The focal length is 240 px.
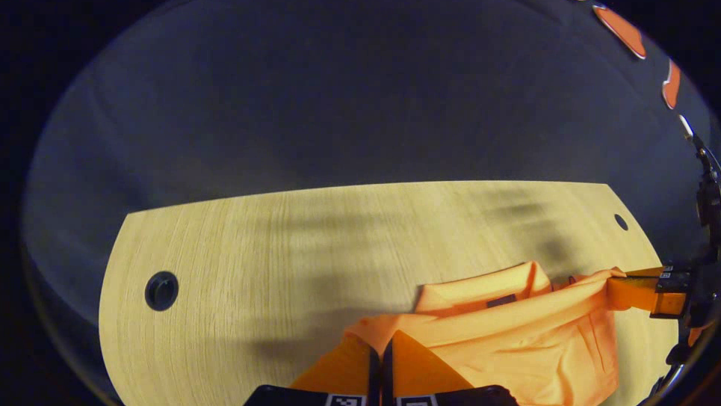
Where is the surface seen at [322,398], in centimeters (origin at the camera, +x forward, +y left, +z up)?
(5.3, 1.5, -7.3)

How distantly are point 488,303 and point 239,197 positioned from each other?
33.6 centimetres

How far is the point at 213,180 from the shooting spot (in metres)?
0.264

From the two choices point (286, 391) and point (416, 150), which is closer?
point (286, 391)

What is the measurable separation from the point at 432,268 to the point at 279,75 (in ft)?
0.856

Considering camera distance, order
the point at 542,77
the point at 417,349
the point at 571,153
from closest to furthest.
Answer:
the point at 417,349 < the point at 542,77 < the point at 571,153

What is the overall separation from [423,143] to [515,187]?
20.6 centimetres

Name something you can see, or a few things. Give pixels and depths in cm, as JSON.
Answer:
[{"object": "counter", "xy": [239, 253], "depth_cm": 22.8}]

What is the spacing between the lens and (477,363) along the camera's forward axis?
144 mm

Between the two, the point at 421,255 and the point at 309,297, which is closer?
the point at 309,297

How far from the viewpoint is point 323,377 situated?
0.073m

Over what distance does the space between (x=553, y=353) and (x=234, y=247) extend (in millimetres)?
372

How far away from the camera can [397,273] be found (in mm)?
225

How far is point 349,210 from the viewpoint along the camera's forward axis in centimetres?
28.6

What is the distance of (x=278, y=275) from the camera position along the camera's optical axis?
0.213m

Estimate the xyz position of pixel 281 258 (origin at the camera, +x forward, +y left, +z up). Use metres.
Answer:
(0.229, 0.082, -0.062)

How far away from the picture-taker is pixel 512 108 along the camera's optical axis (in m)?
0.226

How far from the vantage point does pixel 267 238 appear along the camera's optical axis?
24.6cm
